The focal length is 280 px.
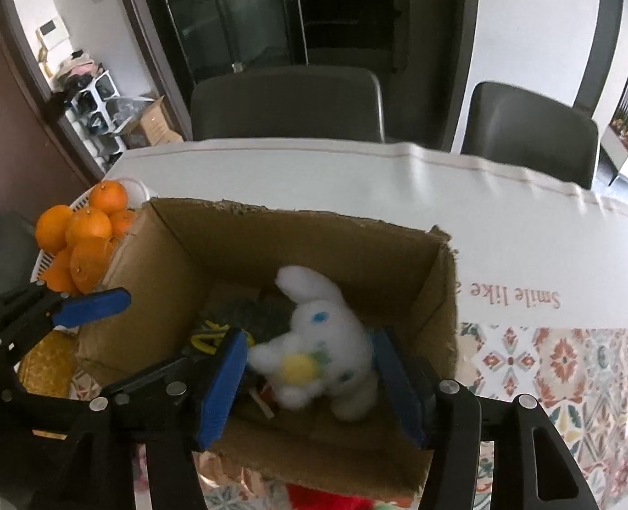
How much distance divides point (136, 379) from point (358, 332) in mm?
155

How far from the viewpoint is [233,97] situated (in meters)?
0.454

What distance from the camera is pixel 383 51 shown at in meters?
1.325

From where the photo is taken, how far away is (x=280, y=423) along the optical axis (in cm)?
23.3

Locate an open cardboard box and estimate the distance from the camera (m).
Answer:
(399, 265), 0.191 m

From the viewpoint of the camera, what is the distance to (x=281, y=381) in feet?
0.628

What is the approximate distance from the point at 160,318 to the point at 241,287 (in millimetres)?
100

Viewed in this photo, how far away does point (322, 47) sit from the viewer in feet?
4.920

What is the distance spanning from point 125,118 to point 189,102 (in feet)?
1.306

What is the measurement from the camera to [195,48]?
110.0 centimetres

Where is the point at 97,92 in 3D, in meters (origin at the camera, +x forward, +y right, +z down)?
(1.037, -1.216, -0.921)

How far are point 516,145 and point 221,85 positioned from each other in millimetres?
581

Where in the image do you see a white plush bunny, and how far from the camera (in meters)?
(321, 350), 0.193 meters

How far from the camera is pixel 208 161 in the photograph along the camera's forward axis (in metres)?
0.472

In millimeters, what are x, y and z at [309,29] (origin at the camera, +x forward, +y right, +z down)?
(1394, -22, -1450)

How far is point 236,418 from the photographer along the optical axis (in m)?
0.232

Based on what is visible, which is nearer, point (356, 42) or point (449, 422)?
point (449, 422)

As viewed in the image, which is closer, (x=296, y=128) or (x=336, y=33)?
(x=296, y=128)

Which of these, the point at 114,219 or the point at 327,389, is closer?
the point at 327,389
